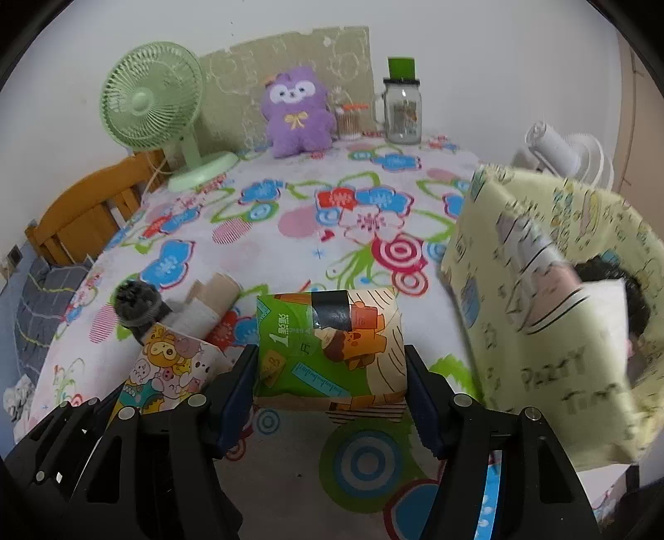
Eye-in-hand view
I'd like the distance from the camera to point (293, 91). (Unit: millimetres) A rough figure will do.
395
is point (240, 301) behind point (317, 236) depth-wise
no
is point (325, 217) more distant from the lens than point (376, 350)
yes
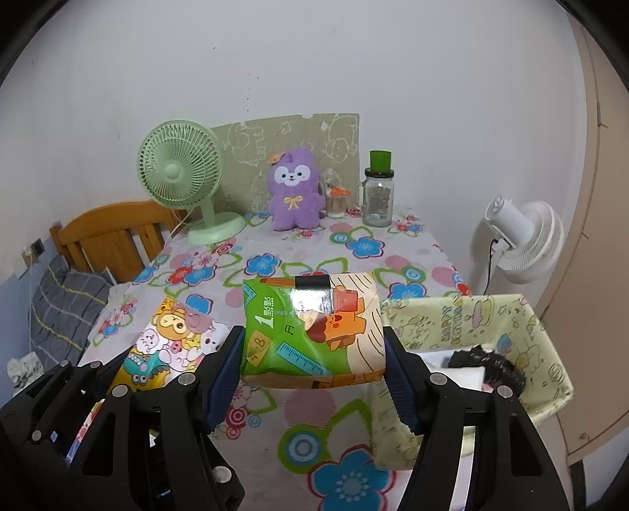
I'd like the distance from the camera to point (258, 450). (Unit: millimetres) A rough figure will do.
198
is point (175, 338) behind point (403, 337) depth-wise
no
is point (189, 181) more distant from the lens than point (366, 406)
yes
